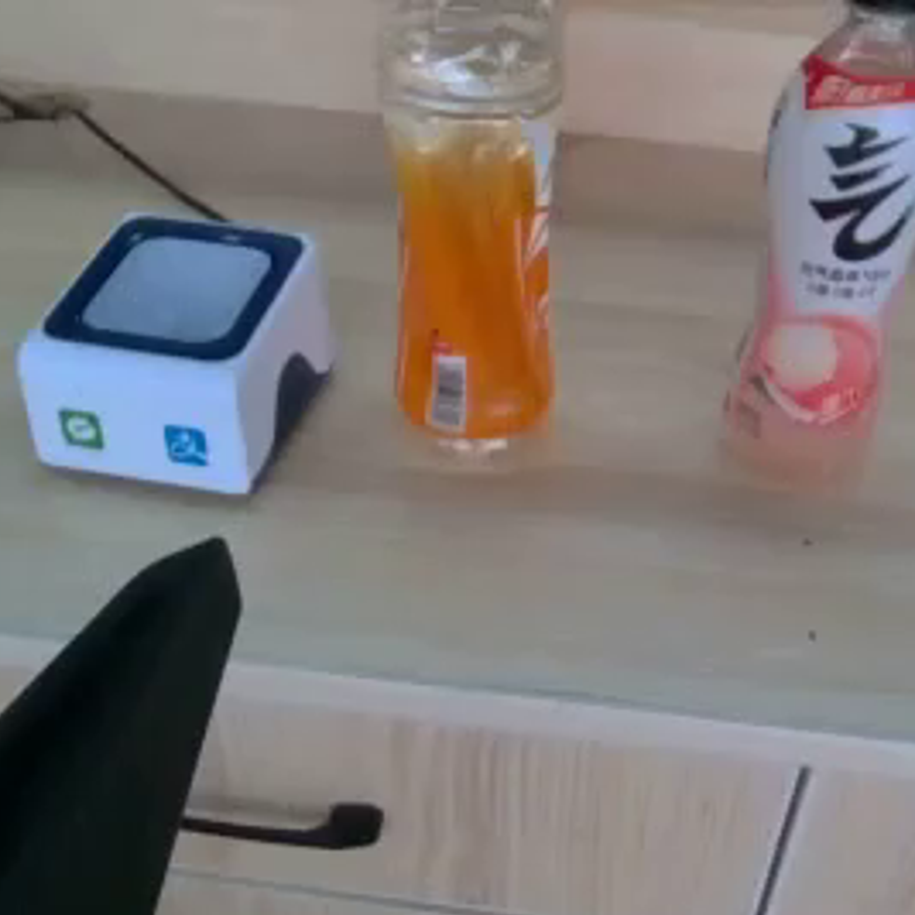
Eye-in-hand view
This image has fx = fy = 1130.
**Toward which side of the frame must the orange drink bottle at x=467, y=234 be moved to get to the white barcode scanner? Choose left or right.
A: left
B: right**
A

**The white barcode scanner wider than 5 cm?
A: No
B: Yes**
B

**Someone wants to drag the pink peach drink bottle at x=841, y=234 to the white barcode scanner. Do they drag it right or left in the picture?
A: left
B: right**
A

